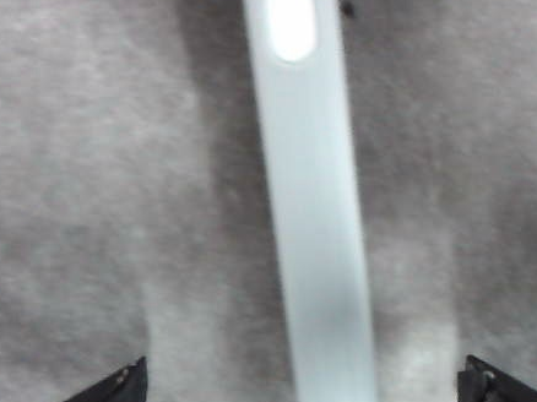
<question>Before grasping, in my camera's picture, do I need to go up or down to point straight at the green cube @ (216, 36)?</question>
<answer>Not in view</answer>
